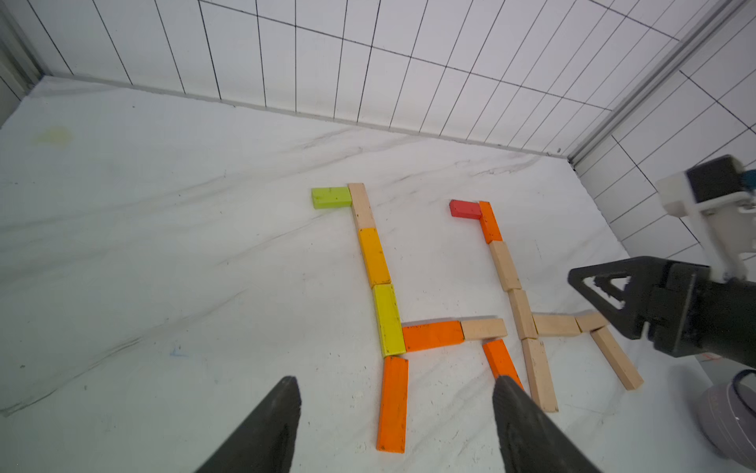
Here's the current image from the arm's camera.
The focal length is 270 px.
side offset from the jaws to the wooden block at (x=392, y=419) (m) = 0.001 right
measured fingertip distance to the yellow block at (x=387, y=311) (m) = 0.264
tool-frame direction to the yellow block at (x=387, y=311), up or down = down
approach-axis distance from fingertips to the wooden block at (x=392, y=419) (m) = 0.115
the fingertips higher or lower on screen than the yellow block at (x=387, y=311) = lower
